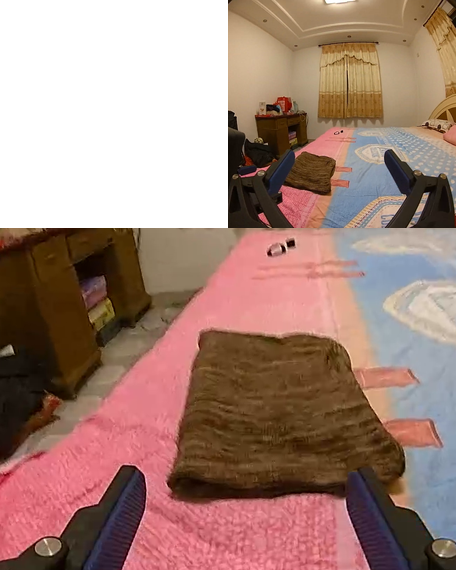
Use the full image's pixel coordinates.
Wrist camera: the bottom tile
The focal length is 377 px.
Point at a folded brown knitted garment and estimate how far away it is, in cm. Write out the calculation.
Location: (281, 418)
Endpoints: (182, 415), (378, 415)
Size in the image = 378 - 182 = 196 px
Actual size ≈ 18.4 cm
Depth = focal length * actual size / size in the image = 377 * 18.4 / 196 = 35.4 cm
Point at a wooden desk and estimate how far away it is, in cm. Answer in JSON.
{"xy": [45, 296], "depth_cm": 145.5}
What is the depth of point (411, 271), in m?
0.82
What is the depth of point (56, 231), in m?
1.50
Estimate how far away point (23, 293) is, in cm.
140.8
